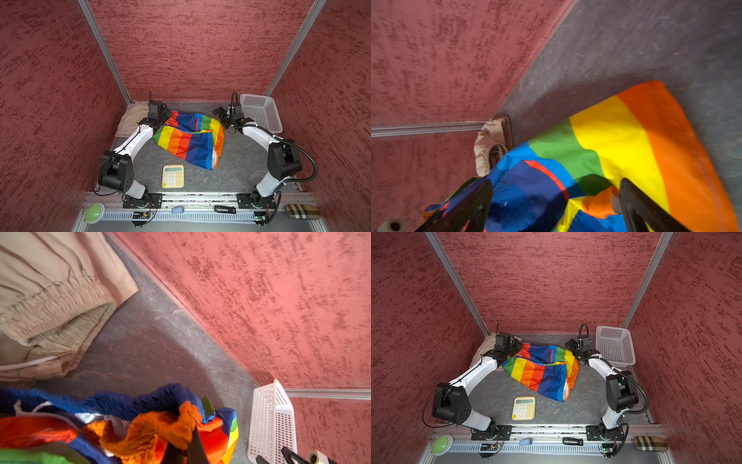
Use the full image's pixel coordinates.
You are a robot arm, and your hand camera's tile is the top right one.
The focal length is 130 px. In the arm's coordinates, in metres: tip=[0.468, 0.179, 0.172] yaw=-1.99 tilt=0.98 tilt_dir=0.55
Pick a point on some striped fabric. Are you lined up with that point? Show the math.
Striped fabric: pixel (611, 141)
Where the gripper would land if lowered vertically: (615, 158)
Gap right in the image ≈ -0.001 m
Gap up in the image ≈ 0.020 m
Image right, in the arm's axes = (cos(yaw), sin(yaw)) = (cos(-1.99), sin(-1.99)) = (-0.407, -0.913)
Image up, in the arm's axes = (-sin(yaw), cos(yaw)) = (0.913, -0.407)
Move = gap right · image right + gap up · image up = -0.001 · (-0.407, -0.913) + 0.020 · (0.913, -0.407) = (0.019, -0.007) m
Target = tip + move = (0.468, 0.179) + (0.019, -0.007) = (0.487, 0.172) m
Distance to move = √(0.019² + (-0.007)²) = 0.02025 m
Lined up (within 0.02 m)? 0.02025 ≥ 0.02, so no
